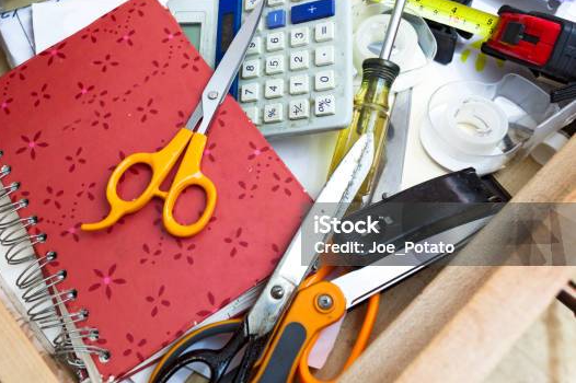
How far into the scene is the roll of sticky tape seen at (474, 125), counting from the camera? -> 50.1cm or so.
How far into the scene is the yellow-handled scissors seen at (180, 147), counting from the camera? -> 44.1cm or so.
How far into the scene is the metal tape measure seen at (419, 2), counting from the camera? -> 52.7cm or so.
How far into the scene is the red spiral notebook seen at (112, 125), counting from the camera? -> 45.9cm or so.
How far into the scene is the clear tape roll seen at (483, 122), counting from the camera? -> 49.8cm or so.
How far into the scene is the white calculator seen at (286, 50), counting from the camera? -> 48.7cm or so.
